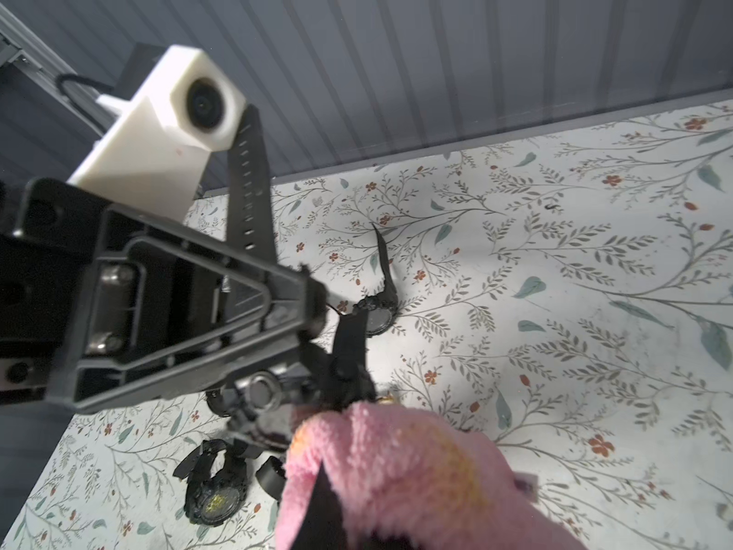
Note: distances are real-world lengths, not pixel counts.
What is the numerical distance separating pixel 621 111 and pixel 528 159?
0.12 metres

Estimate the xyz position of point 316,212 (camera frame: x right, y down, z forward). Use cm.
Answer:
(-8.7, -10.0, 52.3)

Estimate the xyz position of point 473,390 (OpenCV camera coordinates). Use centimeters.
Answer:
(10.2, 10.3, 30.1)

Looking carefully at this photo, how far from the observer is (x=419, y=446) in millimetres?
69

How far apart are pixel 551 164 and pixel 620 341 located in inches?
8.17

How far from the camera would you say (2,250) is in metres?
0.09

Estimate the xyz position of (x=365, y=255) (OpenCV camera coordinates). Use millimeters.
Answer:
(-2, -26, 435)

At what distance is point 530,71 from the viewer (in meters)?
0.39

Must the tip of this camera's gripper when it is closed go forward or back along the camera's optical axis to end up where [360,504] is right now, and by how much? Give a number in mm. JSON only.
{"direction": "back", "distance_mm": 31}

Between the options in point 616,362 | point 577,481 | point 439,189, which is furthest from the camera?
point 439,189

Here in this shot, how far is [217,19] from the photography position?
0.42 metres

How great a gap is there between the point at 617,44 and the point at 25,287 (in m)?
0.51

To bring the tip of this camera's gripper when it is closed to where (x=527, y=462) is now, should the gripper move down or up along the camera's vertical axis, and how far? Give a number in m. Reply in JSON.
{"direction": "down", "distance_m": 0.094}

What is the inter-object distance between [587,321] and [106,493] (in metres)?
0.64

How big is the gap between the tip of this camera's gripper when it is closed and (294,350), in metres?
0.03

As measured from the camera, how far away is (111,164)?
122 millimetres

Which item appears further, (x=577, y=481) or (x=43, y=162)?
(x=43, y=162)

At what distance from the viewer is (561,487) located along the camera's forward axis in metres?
0.24

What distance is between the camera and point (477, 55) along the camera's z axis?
0.38 meters

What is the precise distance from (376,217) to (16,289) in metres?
0.40

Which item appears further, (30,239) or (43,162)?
(43,162)

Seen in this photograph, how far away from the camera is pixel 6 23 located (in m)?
0.50

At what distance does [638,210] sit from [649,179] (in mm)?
38

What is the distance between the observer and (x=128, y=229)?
11.1 cm

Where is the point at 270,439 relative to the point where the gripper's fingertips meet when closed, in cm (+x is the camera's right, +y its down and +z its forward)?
(-3.1, 0.5, 1.3)

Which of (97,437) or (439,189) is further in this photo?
(97,437)

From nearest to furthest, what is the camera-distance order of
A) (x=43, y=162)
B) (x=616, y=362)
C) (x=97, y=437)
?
1. (x=616, y=362)
2. (x=97, y=437)
3. (x=43, y=162)
